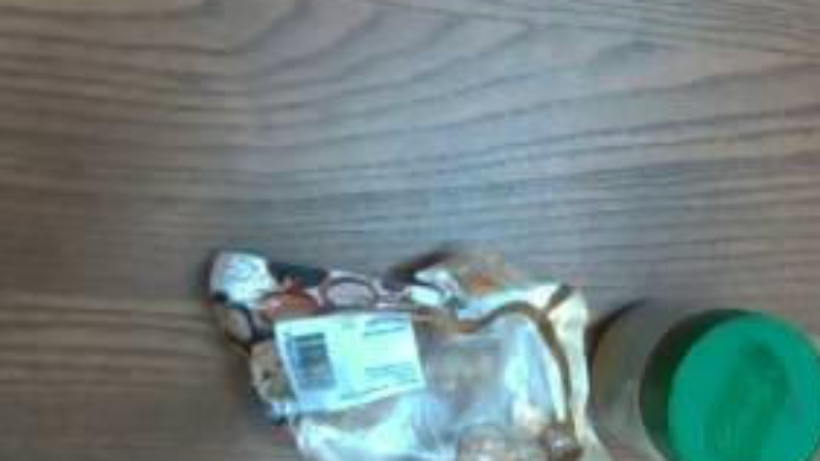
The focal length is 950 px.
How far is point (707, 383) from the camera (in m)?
0.339
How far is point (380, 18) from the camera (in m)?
0.380
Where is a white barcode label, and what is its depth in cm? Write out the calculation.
Location: (351, 354)
Endpoints: (286, 371), (414, 344)
Apparent size = √((414 - 286)² + (371 - 344)²) = 131 px
Physical size ≈ 4.8 cm
Depth = focal length × physical size / apparent size = 950 × 4.8 / 131 = 34.8 cm
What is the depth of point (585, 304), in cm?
41.0
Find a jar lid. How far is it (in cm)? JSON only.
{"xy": [733, 383], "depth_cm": 34.2}
